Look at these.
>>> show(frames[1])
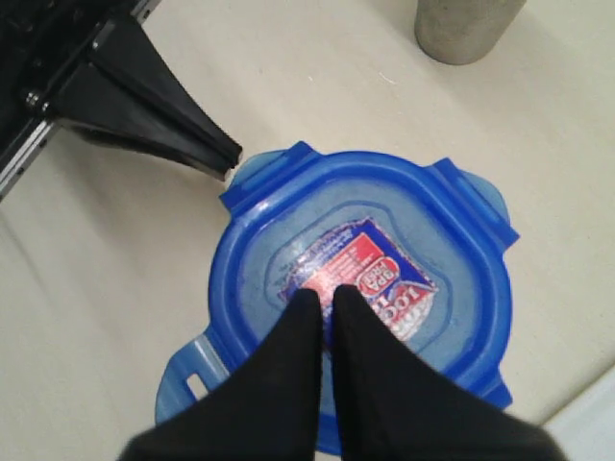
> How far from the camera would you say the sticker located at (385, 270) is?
13.5 cm
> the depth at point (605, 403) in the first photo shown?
28.6 cm
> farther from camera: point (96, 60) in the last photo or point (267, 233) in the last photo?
Point (96, 60) in the last photo
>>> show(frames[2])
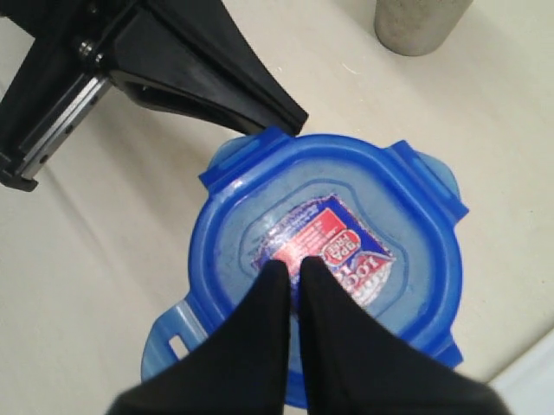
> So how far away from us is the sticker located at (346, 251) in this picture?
13.4 cm
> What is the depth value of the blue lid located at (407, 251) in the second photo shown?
13.5 cm
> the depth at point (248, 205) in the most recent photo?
14.0 cm
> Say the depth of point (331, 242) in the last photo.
13.5 cm
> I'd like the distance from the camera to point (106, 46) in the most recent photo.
14.6 cm
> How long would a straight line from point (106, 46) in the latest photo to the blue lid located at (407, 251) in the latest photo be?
12.0 cm
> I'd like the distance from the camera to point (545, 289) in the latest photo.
29.9 cm
